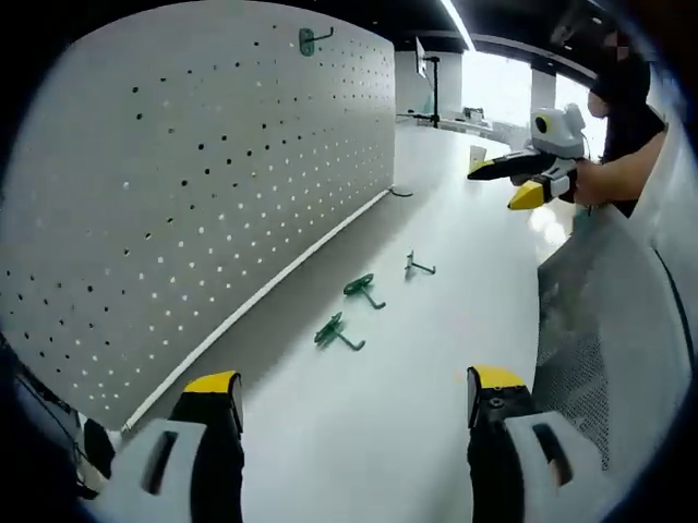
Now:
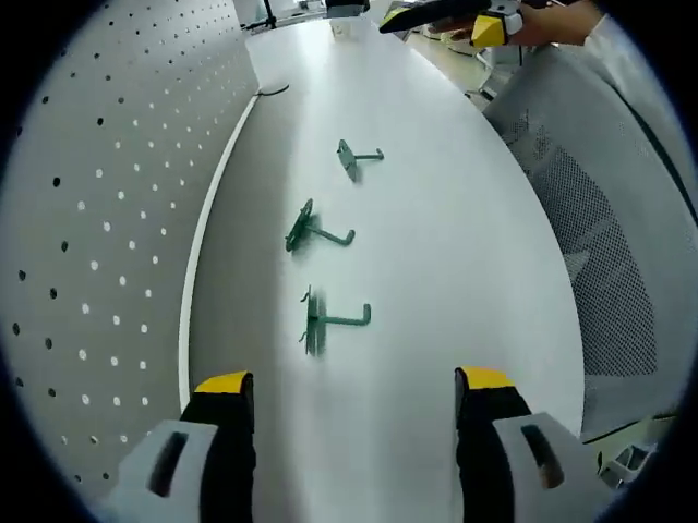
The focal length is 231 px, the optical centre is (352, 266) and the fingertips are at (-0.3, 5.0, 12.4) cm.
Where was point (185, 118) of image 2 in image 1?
[318, 175]
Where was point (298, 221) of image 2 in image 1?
[358, 281]
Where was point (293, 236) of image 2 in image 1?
[351, 287]
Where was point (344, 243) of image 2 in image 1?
[376, 307]
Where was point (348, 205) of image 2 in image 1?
[393, 290]
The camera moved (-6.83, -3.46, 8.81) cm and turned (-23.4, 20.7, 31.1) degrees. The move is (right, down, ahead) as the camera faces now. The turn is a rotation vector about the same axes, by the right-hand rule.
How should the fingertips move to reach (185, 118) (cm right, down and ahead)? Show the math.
Match in image 1: (318, 175)
Lens distortion: too large to triangulate
Depth by eye ≈ 14.2 cm
Right of the camera ≈ -15.9 cm
Down from the camera ≈ -14.2 cm
From the fingertips = (right, down, depth) - fingertips = (-15.9, -14.2, 14.2) - (-0.3, 5.0, 12.4) = (-15.6, -19.2, 1.8) cm
Would closing now pinch that exact spot? no
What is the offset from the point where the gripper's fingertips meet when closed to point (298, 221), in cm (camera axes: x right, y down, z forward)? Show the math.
Match in image 1: (358, 281)
Lens distortion: small
With the camera's turn undone = (358, 281) rotated by (23.4, -20.7, -31.1) degrees = (253, 204)
Disparity in x = 253 - 298 = -45 px
Pixels from centre = 253 - 352 = -99 px
Depth = (focal length * move right - pixels from centre * move ahead) / disparity = (231 * (-6.83) - (-99) * 8.81) / (-45) = (-1577.73 - (-872.19)) / (-45) = -705.54 / (-45) = 15.7 cm
Right of the camera = (x - centre x) * depth / focal length = (298 - 352) * 15.7 / 231 = -3.7 cm
Down from the camera = (y - centre y) * depth / focal length = (221 - 266) * 15.7 / 231 = -3.1 cm
From the fingertips = (right, down, depth) - fingertips = (-3.7, -3.1, 15.7) - (-0.3, 5.0, 12.4) = (-3.4, -8.1, 3.3) cm
Would closing now pinch that exact spot? no
